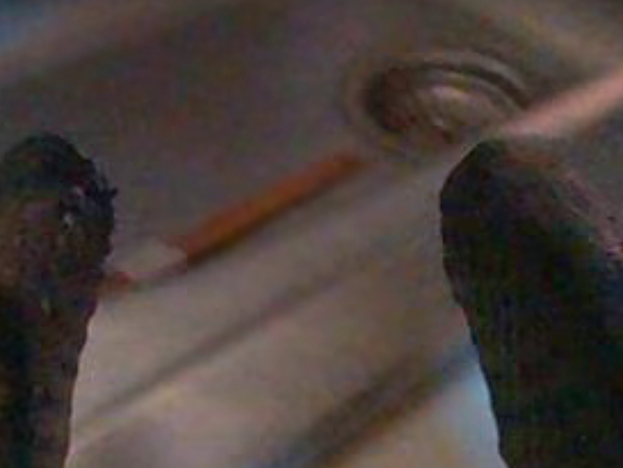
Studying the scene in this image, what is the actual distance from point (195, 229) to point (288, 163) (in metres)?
0.06

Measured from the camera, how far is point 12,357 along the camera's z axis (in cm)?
6.9

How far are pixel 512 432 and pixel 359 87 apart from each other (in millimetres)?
412

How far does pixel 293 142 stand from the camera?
463 mm

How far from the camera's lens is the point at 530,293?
0.08 metres

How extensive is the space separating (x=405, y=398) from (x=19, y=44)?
15.79 inches

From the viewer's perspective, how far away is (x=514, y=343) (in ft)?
0.29

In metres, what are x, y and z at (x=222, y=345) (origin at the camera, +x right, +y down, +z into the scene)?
(-0.012, 0.015, 0.127)

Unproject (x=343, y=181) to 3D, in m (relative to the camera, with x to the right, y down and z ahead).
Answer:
(0.015, -0.025, 0.446)

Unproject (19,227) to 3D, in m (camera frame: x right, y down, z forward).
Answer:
(-0.027, -0.001, 0.083)

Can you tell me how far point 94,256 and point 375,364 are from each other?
0.04 m

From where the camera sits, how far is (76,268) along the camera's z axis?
94mm

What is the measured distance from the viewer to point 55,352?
0.275ft

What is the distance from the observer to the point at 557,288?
7.9cm

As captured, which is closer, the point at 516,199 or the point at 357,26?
the point at 516,199

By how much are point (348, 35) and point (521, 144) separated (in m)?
0.43

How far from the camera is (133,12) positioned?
50.0cm

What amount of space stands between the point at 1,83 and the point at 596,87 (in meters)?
0.36

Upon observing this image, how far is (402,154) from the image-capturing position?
46.1 cm
